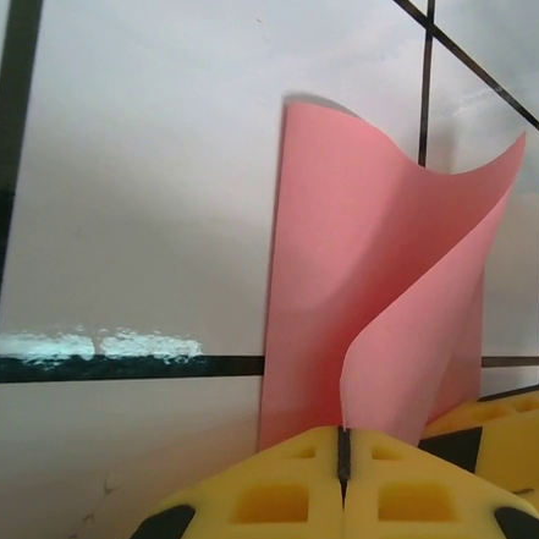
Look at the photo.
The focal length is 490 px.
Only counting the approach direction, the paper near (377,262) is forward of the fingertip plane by 0.040 m.
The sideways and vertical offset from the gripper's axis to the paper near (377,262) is 0.008 m right and 0.022 m up.
